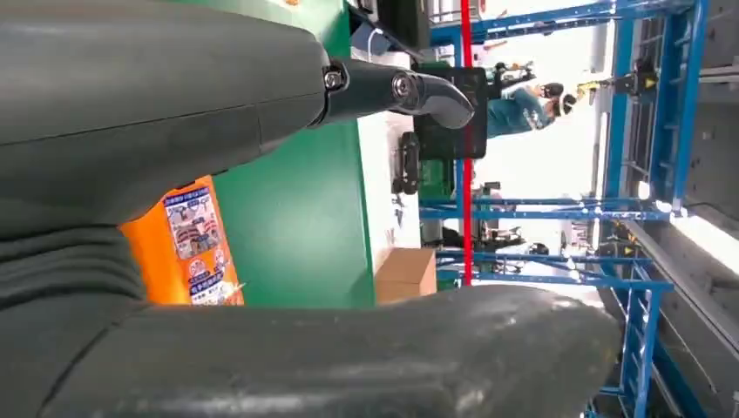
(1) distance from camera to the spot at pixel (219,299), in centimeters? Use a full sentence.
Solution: Along the camera's viewing axis, the spot at pixel (219,299) is 31.7 cm out.
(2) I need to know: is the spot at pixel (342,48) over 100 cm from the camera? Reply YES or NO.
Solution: NO.
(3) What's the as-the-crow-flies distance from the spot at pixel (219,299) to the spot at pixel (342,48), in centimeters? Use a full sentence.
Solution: The direct distance between the spot at pixel (219,299) and the spot at pixel (342,48) works out to 55.2 cm.
